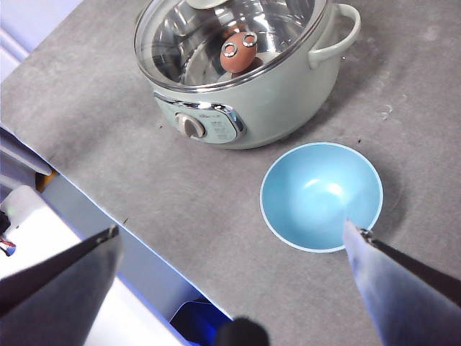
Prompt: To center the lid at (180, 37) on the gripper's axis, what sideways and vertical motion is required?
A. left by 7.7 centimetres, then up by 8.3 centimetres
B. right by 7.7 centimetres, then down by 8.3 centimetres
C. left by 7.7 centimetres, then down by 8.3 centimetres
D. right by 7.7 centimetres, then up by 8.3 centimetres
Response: A

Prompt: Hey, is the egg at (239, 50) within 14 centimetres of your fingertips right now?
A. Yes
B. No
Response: B

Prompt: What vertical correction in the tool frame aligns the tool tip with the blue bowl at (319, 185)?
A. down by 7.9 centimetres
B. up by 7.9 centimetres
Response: A

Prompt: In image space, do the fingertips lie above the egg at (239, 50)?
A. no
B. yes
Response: A

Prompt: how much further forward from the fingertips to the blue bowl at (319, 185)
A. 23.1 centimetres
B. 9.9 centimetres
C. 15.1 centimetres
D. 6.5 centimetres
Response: A

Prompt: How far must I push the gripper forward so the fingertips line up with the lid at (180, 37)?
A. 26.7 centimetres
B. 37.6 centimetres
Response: B

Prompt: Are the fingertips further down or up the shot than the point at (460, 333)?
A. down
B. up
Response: B

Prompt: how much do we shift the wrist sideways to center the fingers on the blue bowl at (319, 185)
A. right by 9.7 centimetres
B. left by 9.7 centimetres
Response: A

